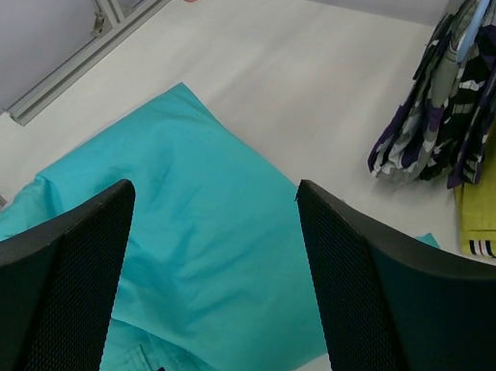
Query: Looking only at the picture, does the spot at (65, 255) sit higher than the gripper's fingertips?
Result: No.
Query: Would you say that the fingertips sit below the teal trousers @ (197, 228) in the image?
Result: No.
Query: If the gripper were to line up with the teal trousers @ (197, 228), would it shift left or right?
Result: left
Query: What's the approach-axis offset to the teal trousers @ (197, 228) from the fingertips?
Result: Around 0.088 m forward.
